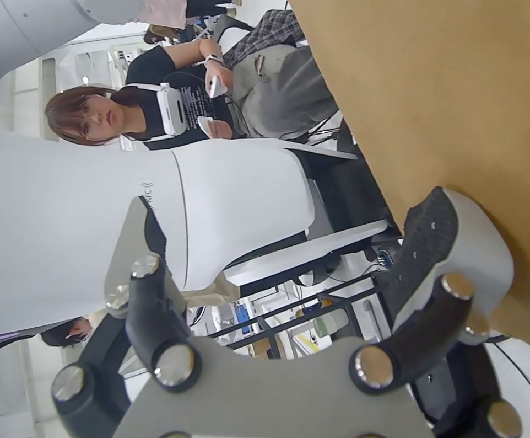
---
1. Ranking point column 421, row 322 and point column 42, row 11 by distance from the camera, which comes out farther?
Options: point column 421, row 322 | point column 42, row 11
point column 42, row 11
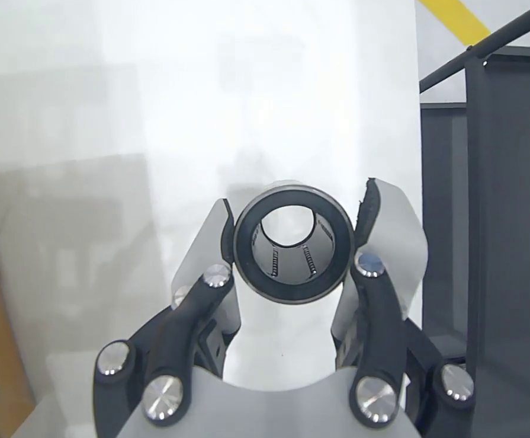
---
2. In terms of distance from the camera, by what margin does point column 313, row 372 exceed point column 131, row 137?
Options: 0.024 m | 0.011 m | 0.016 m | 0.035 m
0.035 m
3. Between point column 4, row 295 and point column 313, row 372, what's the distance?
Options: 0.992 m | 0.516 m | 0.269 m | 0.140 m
0.269 m
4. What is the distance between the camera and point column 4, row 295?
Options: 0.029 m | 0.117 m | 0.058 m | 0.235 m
0.235 m
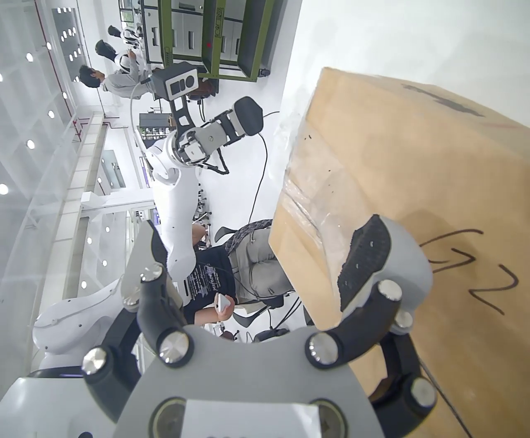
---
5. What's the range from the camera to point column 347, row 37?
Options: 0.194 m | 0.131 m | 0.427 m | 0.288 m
0.288 m
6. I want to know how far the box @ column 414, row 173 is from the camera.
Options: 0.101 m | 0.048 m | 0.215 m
0.101 m
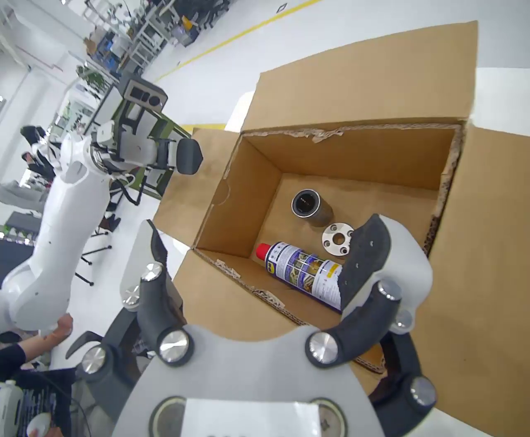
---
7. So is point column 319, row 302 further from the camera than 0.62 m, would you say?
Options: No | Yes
No
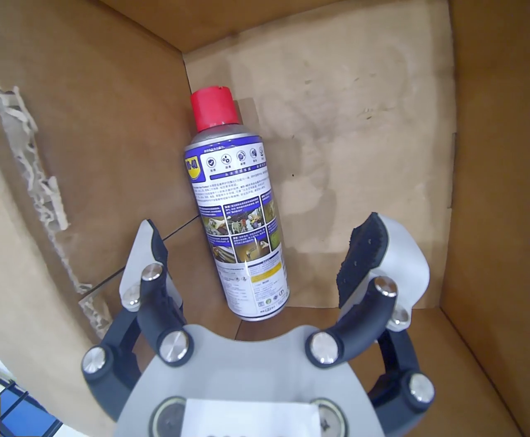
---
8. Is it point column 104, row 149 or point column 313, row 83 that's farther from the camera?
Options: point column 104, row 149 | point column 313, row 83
point column 313, row 83
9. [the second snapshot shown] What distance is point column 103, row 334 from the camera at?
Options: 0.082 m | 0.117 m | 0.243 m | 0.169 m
0.243 m
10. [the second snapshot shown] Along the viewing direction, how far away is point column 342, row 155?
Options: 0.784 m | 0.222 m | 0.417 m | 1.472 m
0.222 m
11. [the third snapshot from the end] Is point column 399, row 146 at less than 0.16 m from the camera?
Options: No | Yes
Yes
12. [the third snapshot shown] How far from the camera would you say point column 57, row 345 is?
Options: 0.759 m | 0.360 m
0.360 m
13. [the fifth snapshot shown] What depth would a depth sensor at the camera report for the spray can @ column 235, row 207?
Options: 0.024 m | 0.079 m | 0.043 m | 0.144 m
0.144 m
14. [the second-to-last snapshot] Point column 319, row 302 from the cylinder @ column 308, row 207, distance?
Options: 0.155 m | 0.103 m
0.155 m
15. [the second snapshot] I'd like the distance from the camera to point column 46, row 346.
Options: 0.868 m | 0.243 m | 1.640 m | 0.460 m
0.243 m
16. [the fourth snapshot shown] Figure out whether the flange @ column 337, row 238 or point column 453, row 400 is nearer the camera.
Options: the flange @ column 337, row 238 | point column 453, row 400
point column 453, row 400
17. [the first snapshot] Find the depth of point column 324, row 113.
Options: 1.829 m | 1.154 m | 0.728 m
0.728 m
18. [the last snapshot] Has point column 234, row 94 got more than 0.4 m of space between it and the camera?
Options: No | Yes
No
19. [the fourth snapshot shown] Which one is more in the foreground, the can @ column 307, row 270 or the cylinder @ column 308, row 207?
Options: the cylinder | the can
the can
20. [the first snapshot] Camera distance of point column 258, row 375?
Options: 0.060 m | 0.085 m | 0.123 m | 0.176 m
0.060 m
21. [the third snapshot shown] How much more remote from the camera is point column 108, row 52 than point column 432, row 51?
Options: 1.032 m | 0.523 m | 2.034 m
2.034 m
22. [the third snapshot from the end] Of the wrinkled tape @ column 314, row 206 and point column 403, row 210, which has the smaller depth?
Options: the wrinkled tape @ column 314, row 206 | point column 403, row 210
point column 403, row 210
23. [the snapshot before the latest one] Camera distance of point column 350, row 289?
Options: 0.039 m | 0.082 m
0.082 m
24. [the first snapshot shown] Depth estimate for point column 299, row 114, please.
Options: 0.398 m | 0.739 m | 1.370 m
0.739 m
